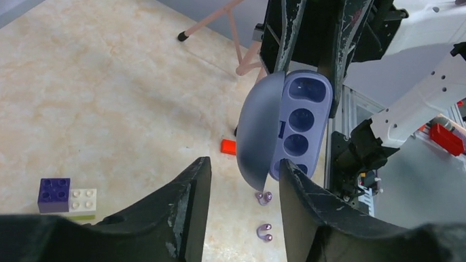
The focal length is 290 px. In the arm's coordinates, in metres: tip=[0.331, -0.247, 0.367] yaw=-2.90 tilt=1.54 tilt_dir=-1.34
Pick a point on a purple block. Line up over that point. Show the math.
Purple block: pixel (54, 186)
Spot straight below the gripper: (242, 166)
Error right in the picture ≈ -0.146 m
Error up in the picture ≈ 0.088 m (measured in the arm's xy plane; from this camera angle, the point appears below the landing spot)
Picture right, in the arm's axes = (cos(yaw), sin(yaw)) = (cos(-2.90), sin(-2.90)) = (-0.971, -0.239)
Picture up, in the arm's axes = (-sin(yaw), cos(yaw)) = (0.239, -0.971)
Move = error right × picture right + error up × picture up = -0.146 × (-0.971, -0.239) + 0.088 × (0.239, -0.971) = (0.163, -0.051) m
Goal = tip + move = (0.331, -0.247) + (0.163, -0.051) = (0.494, -0.298) m
Distance to move = √(0.163² + (-0.051)²) = 0.171 m
Lined up before moving (within 0.02 m)? 0.171 ≥ 0.02, so no
